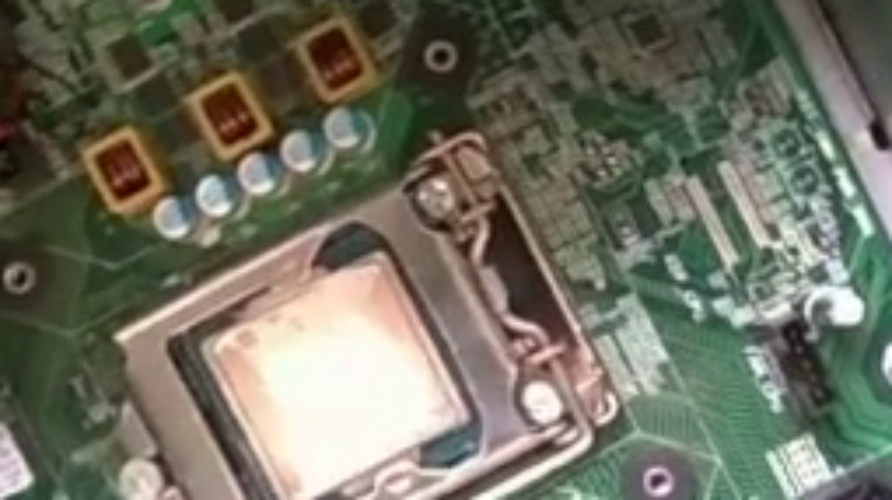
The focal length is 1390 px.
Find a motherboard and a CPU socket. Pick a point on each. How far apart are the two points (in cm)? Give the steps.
Motherboard: at (183, 326), depth ≈ 21.5 cm
CPU socket: at (386, 372), depth ≈ 21.4 cm
Offset in the image plane ≈ 3.2 cm
Depth offset = 21.5 − 21.4 = 0.1 cm
Straight-line distance = √(offset in the image plane² + depth offset²) = √(3.2² + 0.1²) = 3.2 cm
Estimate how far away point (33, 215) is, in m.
0.217
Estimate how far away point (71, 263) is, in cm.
21.8
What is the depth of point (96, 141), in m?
0.216
